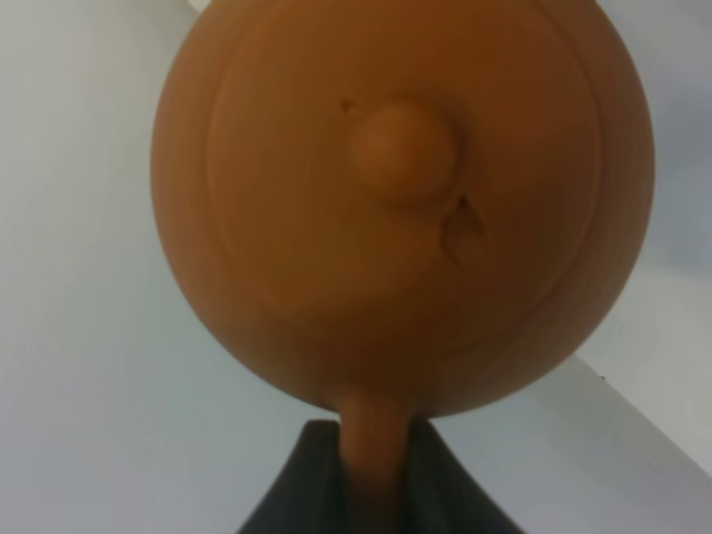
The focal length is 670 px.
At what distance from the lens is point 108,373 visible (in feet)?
1.00

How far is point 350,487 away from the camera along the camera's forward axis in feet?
0.30

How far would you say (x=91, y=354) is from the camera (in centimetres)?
30.4

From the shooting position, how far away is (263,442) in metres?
0.30

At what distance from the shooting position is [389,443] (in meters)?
0.09
